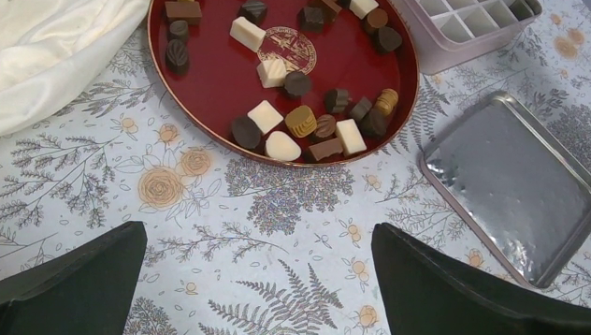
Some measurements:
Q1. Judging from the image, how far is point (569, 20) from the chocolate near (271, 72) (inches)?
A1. 20 inches

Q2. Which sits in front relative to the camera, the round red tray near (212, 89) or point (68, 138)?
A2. Point (68, 138)

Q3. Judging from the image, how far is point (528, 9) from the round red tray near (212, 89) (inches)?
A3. 17 inches

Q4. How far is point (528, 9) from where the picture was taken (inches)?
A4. 21 inches

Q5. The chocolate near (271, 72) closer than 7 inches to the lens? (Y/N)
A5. N

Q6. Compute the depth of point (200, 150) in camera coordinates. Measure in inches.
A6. 15 inches

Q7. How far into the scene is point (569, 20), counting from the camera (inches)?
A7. 26 inches

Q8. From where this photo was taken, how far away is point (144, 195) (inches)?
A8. 14 inches

